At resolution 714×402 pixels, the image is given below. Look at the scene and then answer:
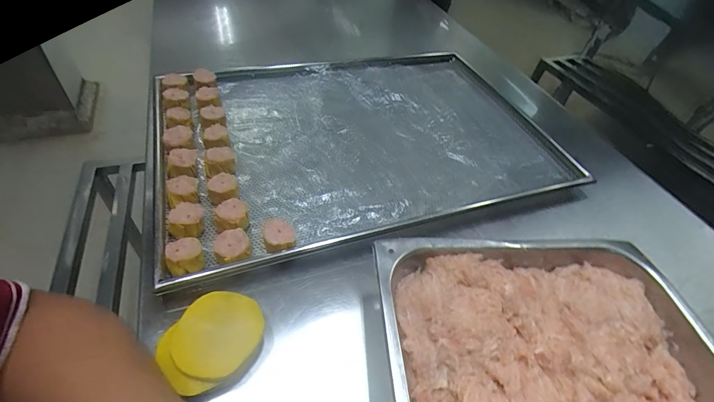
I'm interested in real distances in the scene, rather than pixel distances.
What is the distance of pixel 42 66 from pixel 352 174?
6.160 feet

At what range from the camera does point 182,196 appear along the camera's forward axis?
1.370ft

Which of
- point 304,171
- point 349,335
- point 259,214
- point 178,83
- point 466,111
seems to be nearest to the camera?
point 349,335

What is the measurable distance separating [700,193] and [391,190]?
4.537 feet

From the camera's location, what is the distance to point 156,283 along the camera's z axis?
339mm

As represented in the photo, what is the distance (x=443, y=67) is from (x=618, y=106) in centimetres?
130.1

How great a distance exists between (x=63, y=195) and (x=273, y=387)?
1.663 metres

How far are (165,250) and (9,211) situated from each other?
1.670 m

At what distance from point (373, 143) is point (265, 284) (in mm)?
296

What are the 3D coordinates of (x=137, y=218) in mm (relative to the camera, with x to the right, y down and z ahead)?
(-693, 54, 1079)

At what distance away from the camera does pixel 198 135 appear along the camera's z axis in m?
0.519

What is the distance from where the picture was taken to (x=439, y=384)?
29.6 centimetres

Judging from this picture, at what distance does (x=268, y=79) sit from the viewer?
653mm

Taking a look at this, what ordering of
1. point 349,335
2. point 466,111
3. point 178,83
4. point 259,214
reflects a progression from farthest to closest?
point 466,111 > point 178,83 > point 259,214 > point 349,335

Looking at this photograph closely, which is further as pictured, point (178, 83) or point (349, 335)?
point (178, 83)

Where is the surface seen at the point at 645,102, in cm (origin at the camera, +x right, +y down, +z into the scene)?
(123.0, -41.8, 145.4)

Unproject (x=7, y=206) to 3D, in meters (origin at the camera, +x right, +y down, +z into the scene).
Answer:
(-1.473, 0.022, 1.440)

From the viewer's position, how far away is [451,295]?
0.332m

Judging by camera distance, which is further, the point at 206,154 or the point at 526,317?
the point at 206,154

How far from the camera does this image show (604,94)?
1.569m

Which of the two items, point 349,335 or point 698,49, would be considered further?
point 698,49

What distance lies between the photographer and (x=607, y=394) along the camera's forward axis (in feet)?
0.993

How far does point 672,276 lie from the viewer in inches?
18.18
